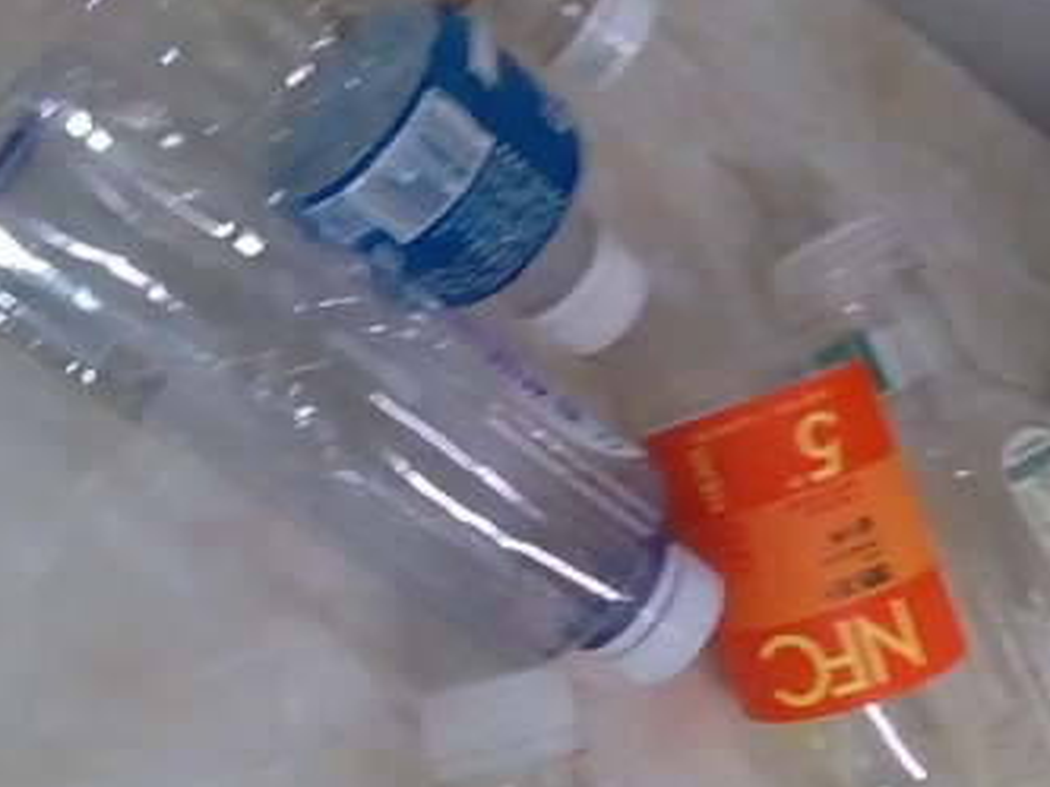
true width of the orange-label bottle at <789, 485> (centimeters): 4.8
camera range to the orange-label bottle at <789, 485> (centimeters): 28.6
